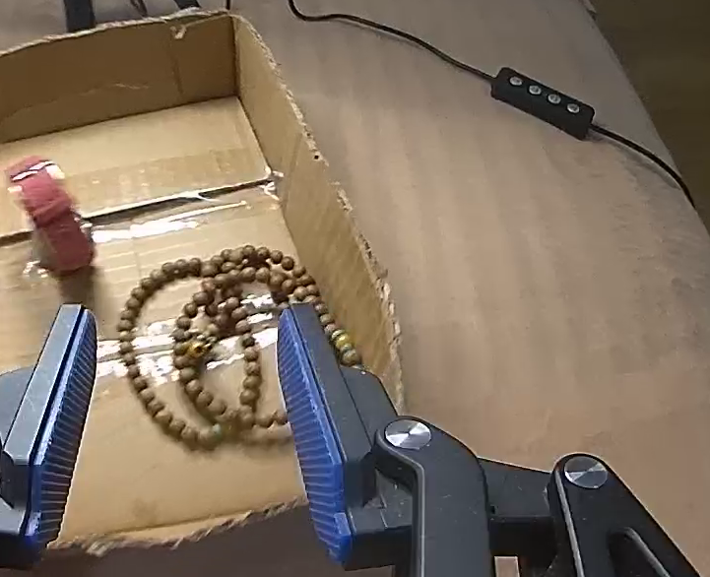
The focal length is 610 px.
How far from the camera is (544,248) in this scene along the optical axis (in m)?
0.31

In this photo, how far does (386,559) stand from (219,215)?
241 mm

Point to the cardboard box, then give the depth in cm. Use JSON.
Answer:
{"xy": [328, 190], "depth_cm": 24.3}

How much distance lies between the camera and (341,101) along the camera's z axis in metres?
0.35

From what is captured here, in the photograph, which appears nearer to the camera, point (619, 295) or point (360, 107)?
point (619, 295)

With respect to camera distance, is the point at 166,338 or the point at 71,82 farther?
the point at 71,82

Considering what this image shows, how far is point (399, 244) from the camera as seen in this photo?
0.30 metres

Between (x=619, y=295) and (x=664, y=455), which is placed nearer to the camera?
(x=664, y=455)

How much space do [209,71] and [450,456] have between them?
300 mm

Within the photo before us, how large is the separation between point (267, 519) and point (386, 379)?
0.08 meters

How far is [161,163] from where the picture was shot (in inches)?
12.12

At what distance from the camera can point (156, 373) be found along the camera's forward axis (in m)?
0.25

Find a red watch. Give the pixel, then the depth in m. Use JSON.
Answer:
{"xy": [57, 224], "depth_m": 0.229}

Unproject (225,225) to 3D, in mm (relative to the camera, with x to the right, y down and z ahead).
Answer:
(-64, -31, 293)

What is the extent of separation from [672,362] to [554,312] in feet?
0.24

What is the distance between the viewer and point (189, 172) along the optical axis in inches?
12.10

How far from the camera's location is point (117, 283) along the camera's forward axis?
0.885 ft

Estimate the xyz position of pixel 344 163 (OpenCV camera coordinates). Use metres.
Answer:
(-0.005, -0.067, 0.327)

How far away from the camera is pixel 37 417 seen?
0.259ft
